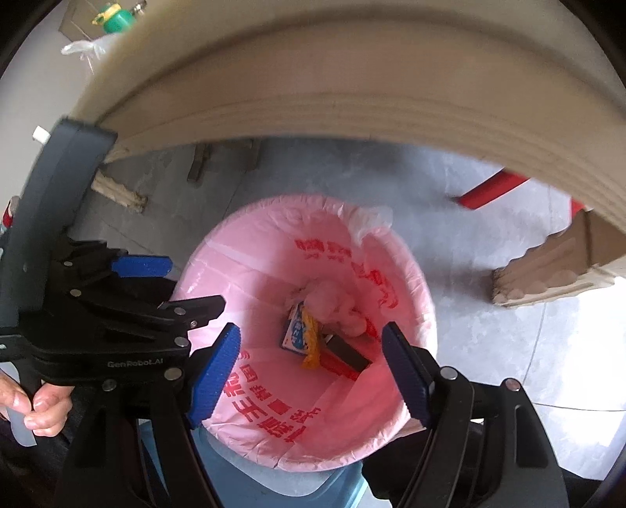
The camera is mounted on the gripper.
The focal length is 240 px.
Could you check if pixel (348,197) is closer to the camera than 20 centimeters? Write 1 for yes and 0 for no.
0
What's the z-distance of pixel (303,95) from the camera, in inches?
3.6 inches.
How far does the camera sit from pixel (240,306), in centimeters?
32.3 centimeters.
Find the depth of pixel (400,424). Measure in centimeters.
14.0 centimeters.
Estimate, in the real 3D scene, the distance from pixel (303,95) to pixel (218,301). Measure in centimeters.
13.5 centimeters.
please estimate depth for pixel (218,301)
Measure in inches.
6.1 inches.
